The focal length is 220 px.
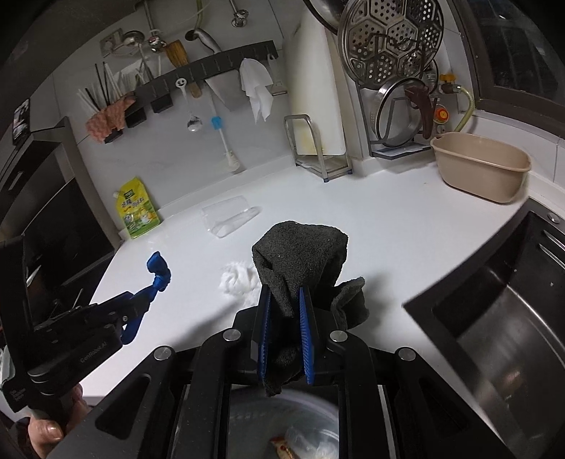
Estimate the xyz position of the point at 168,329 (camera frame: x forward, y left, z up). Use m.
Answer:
(0.258, 0.160, -0.138)

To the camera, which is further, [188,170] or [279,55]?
[188,170]

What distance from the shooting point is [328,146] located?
453 mm

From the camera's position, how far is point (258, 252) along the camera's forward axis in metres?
0.136

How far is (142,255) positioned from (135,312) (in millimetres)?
399

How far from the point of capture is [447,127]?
0.433 m

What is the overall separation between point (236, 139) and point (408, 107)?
48.8 centimetres

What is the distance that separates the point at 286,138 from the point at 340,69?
334 mm

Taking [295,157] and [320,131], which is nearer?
[320,131]

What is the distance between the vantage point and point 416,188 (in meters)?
0.387

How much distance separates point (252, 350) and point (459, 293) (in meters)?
0.235

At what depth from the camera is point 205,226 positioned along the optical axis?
509 mm

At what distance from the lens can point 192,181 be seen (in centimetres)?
65.2

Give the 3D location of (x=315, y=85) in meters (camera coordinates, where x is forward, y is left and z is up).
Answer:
(0.405, -0.070, 0.313)

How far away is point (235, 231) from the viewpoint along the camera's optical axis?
1.449 feet

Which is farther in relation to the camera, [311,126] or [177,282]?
[311,126]

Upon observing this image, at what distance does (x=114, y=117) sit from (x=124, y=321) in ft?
1.806

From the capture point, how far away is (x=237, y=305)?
270 mm

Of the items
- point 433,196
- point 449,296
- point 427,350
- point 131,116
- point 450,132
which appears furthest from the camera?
point 131,116

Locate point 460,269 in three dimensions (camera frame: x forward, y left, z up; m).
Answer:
(0.204, -0.219, -0.045)

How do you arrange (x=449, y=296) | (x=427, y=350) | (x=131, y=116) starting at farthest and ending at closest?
(x=131, y=116), (x=449, y=296), (x=427, y=350)

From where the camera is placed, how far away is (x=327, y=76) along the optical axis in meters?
0.359

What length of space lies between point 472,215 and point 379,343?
28.1 cm
